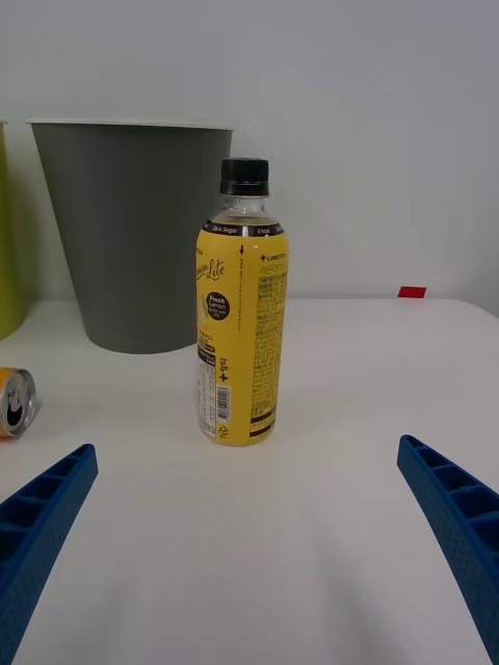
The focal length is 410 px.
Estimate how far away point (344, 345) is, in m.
0.483
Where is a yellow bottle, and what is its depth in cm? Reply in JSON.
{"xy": [241, 264], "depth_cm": 25.2}
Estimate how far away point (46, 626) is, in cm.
19.6
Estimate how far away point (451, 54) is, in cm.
49.4
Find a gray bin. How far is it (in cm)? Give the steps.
Location: (129, 220)
Edges: (120, 351), (131, 124)
Apparent size = √((131 − 120)² + (351 − 124)²) = 227 px
True size ≈ 22.6 cm
Distance from the camera = focal length × true size / apparent size = 410 × 22.6 / 227 = 40.8 cm
